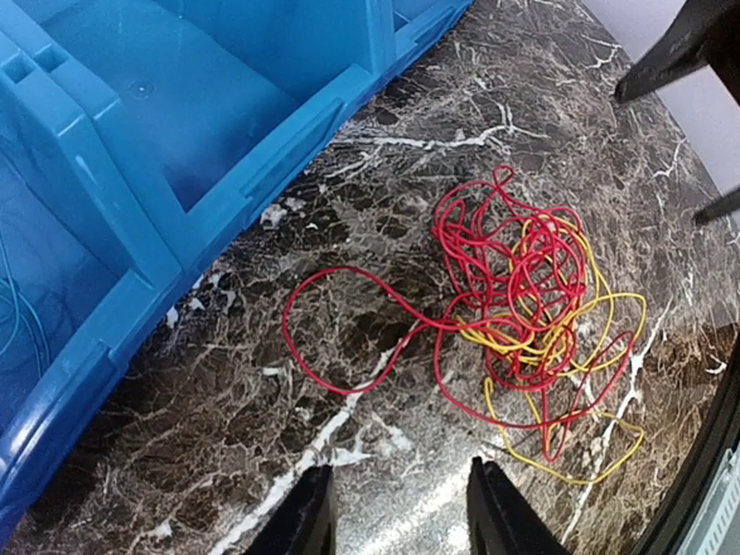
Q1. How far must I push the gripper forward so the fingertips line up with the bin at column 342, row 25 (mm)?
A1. about 168 millimeters

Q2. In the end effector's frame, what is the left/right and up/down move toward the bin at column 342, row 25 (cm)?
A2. left 2.9 centimeters, up 11.3 centimeters

